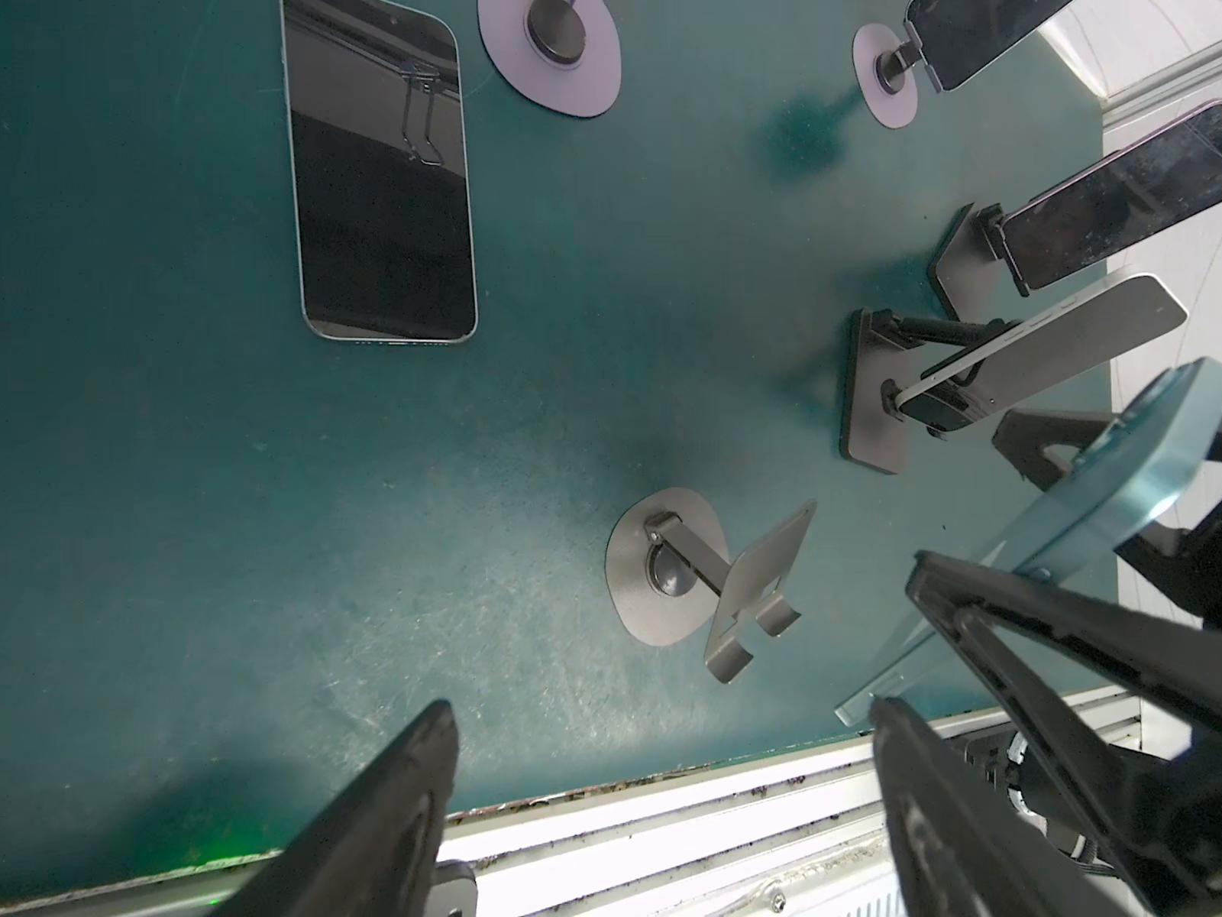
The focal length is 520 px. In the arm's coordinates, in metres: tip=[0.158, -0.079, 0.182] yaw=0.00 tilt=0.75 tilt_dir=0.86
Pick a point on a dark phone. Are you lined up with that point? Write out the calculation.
Dark phone: at (382, 182)
Spot straight below the gripper: (462, 579)
Error right in the picture ≈ -0.040 m
Error up in the picture ≈ 0.172 m
Picture right, in the arm's axes = (cos(yaw), sin(yaw)) = (cos(0.00), sin(0.00)) = (1.000, 0.000)
Picture up, in the arm's axes = (-sin(yaw), cos(yaw)) = (0.000, 1.000)
Move = error right × picture right + error up × picture up = -0.040 × (1.000, 0.000) + 0.172 × (0.000, 1.000) = (-0.040, 0.172) m
Goal = tip + move = (0.158, -0.079) + (-0.040, 0.172) = (0.118, 0.093) m
Distance to move = √((-0.040)² + 0.172²) = 0.177 m
Lined up (within 0.02 m)? 0.177 ≥ 0.02, so no
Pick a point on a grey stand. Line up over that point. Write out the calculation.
Grey stand: at (700, 571)
Spot straight below the gripper: (462, 579)
Error right in the picture ≈ 0.111 m
Error up in the picture ≈ 0.000 m
Picture right, in the arm's axes = (cos(yaw), sin(yaw)) = (cos(0.00), sin(0.00)) = (1.000, 0.000)
Picture up, in the arm's axes = (-sin(yaw), cos(yaw)) = (0.000, 1.000)
Move = error right × picture right + error up × picture up = 0.111 × (1.000, 0.000) + 0.000 × (0.000, 1.000) = (0.111, 0.000) m
Goal = tip + move = (0.158, -0.079) + (0.111, 0.000) = (0.269, -0.079) m
Distance to move = √(0.111² + 0.000²) = 0.111 m
Already lined up (within 0.02 m)? 0.111 ≥ 0.02, so no
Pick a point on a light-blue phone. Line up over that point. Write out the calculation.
Light-blue phone: at (1143, 476)
Spot straight below the gripper: (462, 579)
Error right in the picture ≈ 0.080 m
Error up in the picture ≈ 0.045 m
Picture right, in the arm's axes = (cos(yaw), sin(yaw)) = (cos(0.00), sin(0.00)) = (1.000, 0.000)
Picture up, in the arm's axes = (-sin(yaw), cos(yaw)) = (0.000, 1.000)
Move = error right × picture right + error up × picture up = 0.080 × (1.000, 0.000) + 0.045 × (0.000, 1.000) = (0.080, 0.045) m
Goal = tip + move = (0.158, -0.079) + (0.080, 0.045) = (0.238, -0.034) m
Distance to move = √(0.080² + 0.045²) = 0.092 m
Already lined up (within 0.02 m)? 0.092 ≥ 0.02, so no
